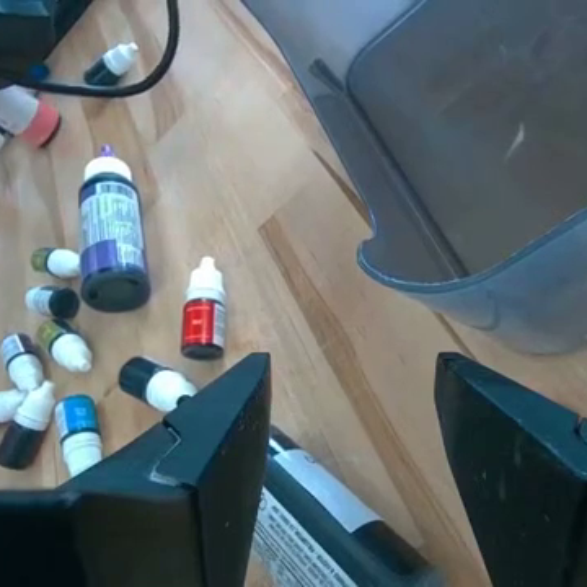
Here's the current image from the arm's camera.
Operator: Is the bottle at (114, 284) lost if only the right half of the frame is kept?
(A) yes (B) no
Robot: A
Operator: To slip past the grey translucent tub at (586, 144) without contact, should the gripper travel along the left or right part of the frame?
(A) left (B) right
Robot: A
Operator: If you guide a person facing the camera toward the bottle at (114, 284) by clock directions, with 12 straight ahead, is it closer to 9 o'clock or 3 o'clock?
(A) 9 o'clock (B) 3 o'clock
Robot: B
